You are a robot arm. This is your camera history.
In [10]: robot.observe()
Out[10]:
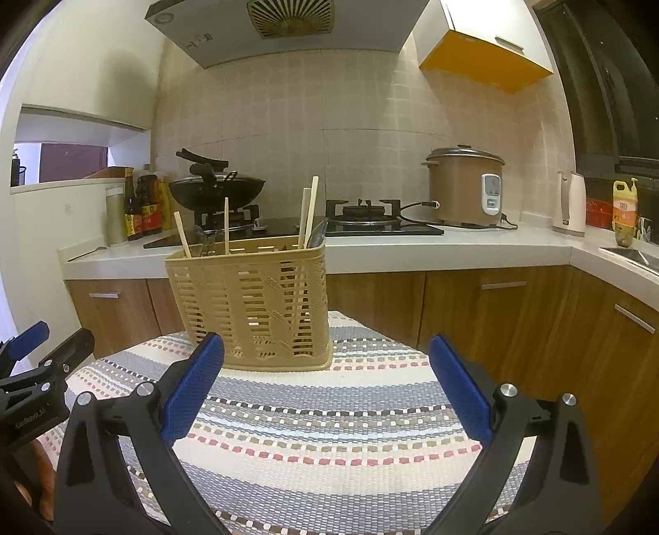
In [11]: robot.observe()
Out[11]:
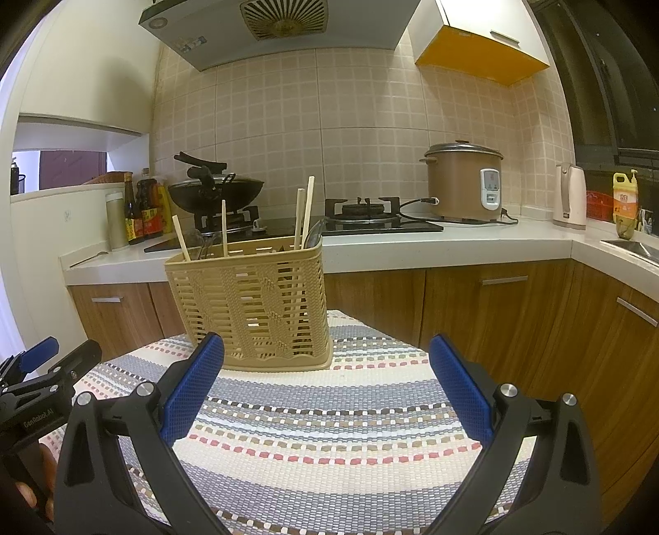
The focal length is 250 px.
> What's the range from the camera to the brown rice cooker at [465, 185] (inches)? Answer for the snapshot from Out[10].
The brown rice cooker at [465, 185] has a depth from the camera of 25.4 inches.
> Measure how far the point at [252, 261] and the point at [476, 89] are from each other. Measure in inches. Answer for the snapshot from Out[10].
The estimated distance from the point at [476, 89] to the point at [252, 261] is 50.9 inches.
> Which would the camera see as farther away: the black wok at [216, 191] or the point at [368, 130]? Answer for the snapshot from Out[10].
As for the black wok at [216, 191] and the point at [368, 130], the farther away is the point at [368, 130].
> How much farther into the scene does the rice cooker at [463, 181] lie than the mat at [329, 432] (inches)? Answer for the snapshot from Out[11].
The rice cooker at [463, 181] sits deeper in the scene than the mat at [329, 432], by 17.6 inches.
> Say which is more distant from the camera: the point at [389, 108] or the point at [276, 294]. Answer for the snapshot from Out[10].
Comparing the point at [276, 294] and the point at [389, 108], the more distant object is the point at [389, 108].
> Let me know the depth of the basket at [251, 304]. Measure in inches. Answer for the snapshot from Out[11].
Looking through the camera, the basket at [251, 304] is about 10.2 inches away.
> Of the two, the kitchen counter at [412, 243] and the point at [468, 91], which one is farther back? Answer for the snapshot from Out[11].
Checking the kitchen counter at [412, 243] against the point at [468, 91], the farther from the camera turns out to be the point at [468, 91].
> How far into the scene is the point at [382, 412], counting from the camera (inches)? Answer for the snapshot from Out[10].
The point at [382, 412] is at a depth of 8.4 inches.
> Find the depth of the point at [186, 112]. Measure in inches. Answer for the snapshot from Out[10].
The distance between the lens and the point at [186, 112] is 34.1 inches.
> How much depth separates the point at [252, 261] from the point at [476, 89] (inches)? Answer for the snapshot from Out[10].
The depth of the point at [476, 89] minus the depth of the point at [252, 261] comes out to 23.2 inches.
